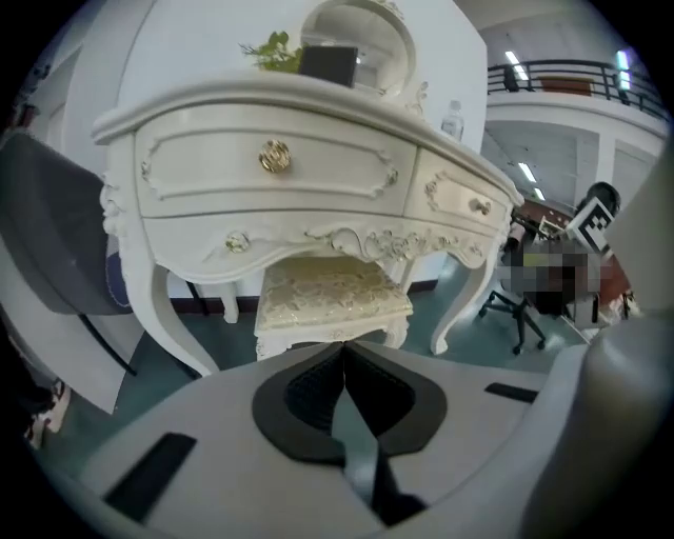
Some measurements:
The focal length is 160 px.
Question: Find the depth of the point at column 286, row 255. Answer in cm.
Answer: Roughly 19.1 cm from the viewpoint.

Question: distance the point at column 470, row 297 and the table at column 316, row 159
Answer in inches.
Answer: ~27.7 in

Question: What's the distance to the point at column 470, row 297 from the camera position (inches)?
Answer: Depth: 20.5 in.

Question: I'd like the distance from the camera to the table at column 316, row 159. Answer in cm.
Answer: Approximately 14.9 cm.

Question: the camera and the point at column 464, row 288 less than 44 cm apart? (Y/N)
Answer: N.

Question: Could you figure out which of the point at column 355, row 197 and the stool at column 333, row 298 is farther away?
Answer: The stool at column 333, row 298 is further away.

